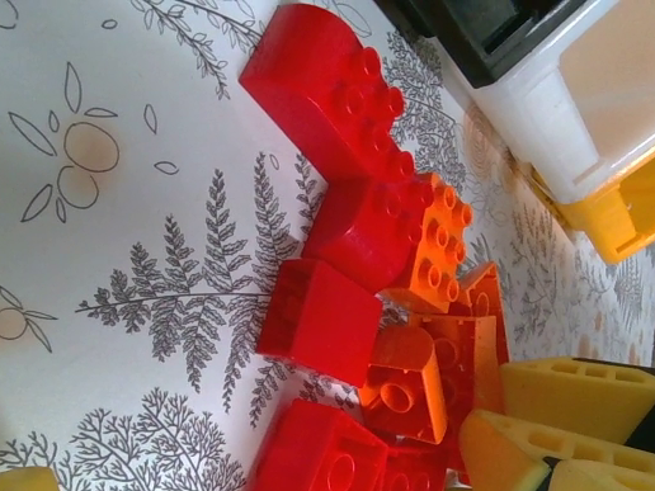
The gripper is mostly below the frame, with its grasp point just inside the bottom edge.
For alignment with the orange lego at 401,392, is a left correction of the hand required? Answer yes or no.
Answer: No.
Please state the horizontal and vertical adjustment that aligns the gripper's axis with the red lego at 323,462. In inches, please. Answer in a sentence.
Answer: Aligning the claw with the red lego at 323,462 in the gripper's frame takes 0.2 in right and 1.3 in down.
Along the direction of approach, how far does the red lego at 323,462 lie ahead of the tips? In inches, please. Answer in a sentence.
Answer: In the gripper's forward direction, the gap from the tips to the red lego at 323,462 measures 1.6 in.
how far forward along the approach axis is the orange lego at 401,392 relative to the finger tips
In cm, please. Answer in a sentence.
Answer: The gripper's remaining advance to be level with the orange lego at 401,392 is 8.1 cm.
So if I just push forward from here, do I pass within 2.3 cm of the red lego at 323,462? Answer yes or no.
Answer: No.
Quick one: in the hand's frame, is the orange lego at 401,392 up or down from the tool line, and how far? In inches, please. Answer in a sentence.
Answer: The gripper's vertical error to the orange lego at 401,392, expressed in its own frame, is 1.4 in down.
